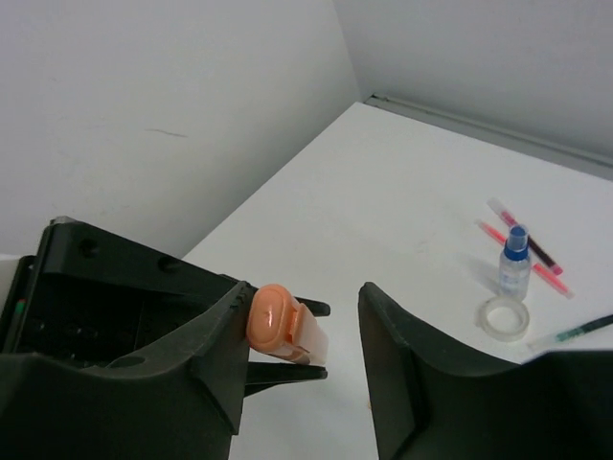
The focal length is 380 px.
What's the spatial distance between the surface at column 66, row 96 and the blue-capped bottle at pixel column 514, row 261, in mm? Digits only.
655
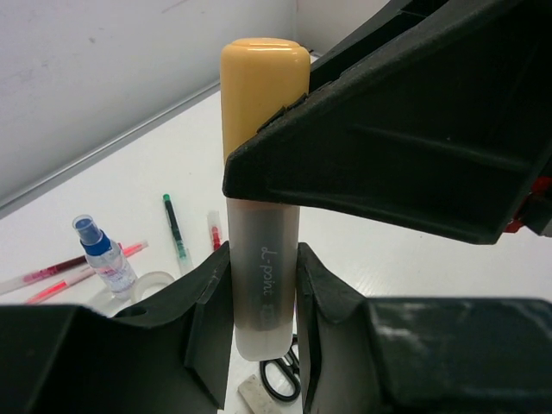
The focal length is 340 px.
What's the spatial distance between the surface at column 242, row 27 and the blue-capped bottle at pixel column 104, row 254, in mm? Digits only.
593
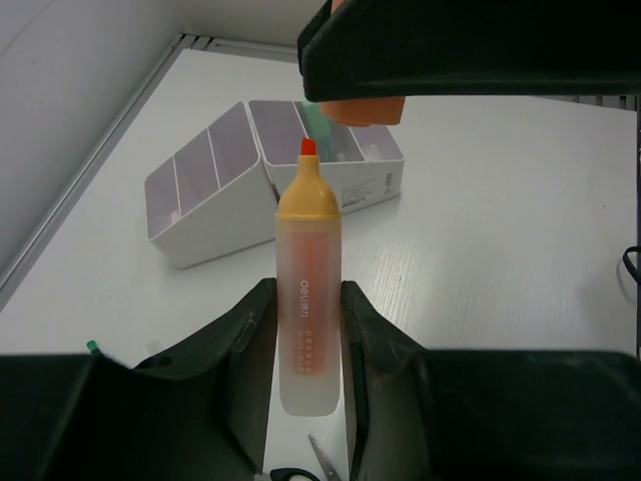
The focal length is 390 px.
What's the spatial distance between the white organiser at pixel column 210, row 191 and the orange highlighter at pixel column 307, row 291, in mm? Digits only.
280
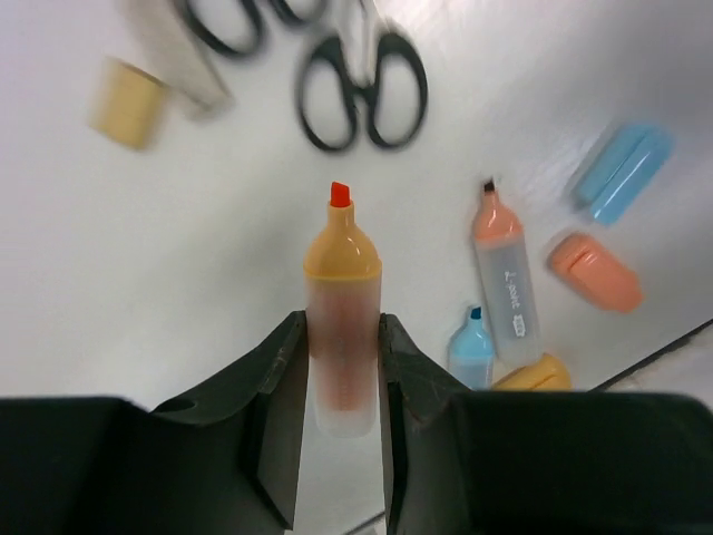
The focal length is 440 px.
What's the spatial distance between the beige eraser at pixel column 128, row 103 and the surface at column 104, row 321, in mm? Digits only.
124
